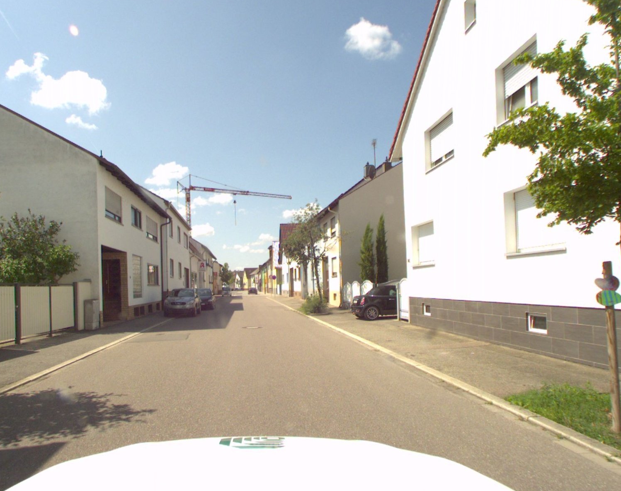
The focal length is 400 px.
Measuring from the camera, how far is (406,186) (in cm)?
1490

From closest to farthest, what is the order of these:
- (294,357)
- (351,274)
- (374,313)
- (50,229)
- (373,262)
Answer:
(294,357) → (50,229) → (374,313) → (373,262) → (351,274)

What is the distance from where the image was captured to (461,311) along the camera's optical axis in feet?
37.1

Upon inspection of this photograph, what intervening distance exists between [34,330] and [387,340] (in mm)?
10242

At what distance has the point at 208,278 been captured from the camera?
62129 millimetres

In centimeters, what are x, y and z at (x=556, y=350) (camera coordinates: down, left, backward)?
(194, -441, -807)

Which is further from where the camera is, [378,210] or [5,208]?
[378,210]

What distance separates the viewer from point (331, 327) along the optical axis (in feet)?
49.1

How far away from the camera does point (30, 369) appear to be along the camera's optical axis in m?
6.96

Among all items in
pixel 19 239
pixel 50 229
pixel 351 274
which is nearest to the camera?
pixel 19 239

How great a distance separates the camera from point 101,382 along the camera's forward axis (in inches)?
236

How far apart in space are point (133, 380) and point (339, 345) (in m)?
5.36

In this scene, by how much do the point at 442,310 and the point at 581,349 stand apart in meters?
4.79

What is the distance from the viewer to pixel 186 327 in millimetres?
14923

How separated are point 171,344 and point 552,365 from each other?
839 cm

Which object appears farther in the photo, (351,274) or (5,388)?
(351,274)

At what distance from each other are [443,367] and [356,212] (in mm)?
19708

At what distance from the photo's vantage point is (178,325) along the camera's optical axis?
16.3 metres

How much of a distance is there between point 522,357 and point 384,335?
13.2 feet

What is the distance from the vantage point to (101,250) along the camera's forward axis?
15.0 metres

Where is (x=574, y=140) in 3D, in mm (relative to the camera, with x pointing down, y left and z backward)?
(-997, -2549, -4586)

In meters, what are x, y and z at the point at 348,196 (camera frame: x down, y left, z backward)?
(-2.98, -2.15, -26.74)

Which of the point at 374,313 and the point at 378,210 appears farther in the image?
the point at 378,210
